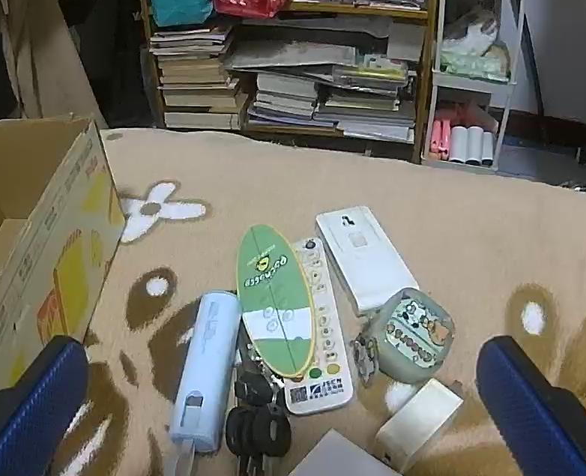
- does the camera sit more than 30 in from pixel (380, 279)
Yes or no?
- No.
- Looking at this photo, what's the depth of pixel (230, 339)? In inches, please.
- 11.8 in.
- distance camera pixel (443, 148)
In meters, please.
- 1.116 m.
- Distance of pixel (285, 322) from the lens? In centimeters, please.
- 30.9 cm.
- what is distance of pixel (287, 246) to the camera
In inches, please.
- 13.8 in.
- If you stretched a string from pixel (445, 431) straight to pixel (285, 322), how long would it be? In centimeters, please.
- 13.0 cm.
